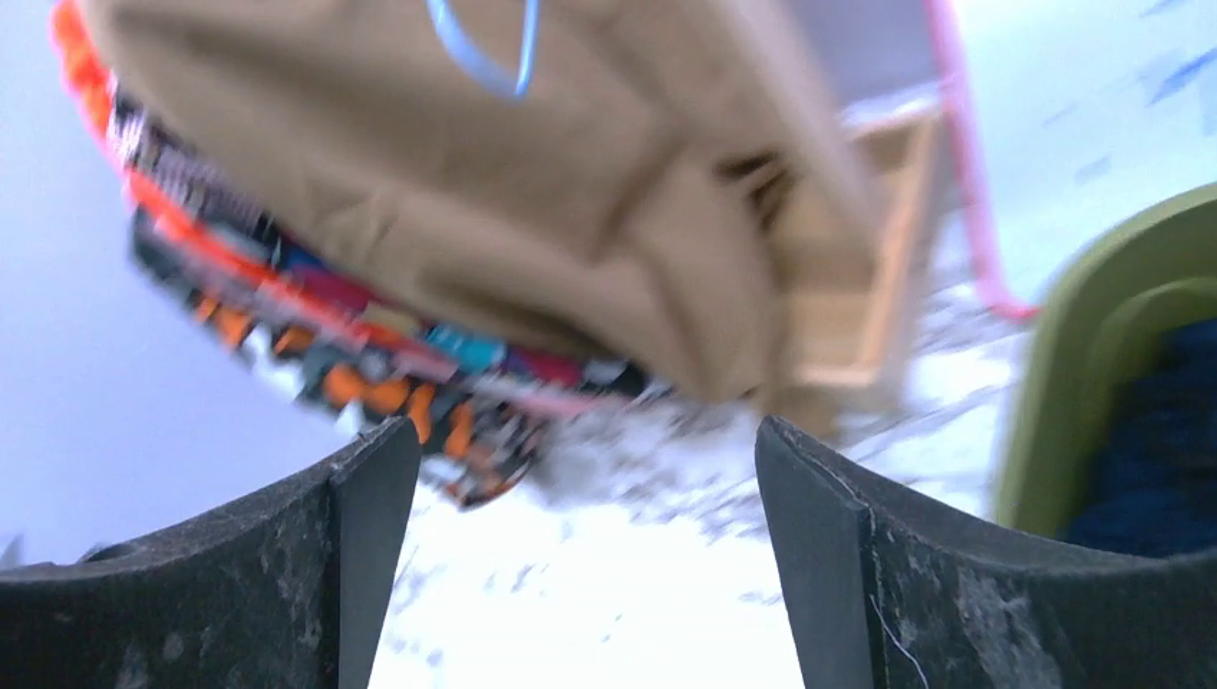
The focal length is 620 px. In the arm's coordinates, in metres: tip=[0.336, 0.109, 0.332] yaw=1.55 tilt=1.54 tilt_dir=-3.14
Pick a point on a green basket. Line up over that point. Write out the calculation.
Green basket: at (1134, 290)
Spot straight below the gripper: (954, 653)
Gap right in the picture ≈ 0.137 m
Gap up in the picture ≈ 0.093 m
Picture right, in the arm's axes = (cos(yaw), sin(yaw)) = (cos(1.55), sin(1.55)) = (0.021, 1.000)
Picture up, in the arm's axes = (-sin(yaw), cos(yaw)) = (-1.000, 0.021)
Move = gap right × picture right + gap up × picture up = 0.137 × (0.021, 1.000) + 0.093 × (-1.000, 0.021) = (-0.090, 0.139) m
Goal = tip + move = (0.336, 0.109) + (-0.090, 0.139) = (0.246, 0.248) m
Distance to move = √((-0.090)² + 0.139²) = 0.166 m
Lined up before the move (within 0.02 m)? 0.166 ≥ 0.02, so no
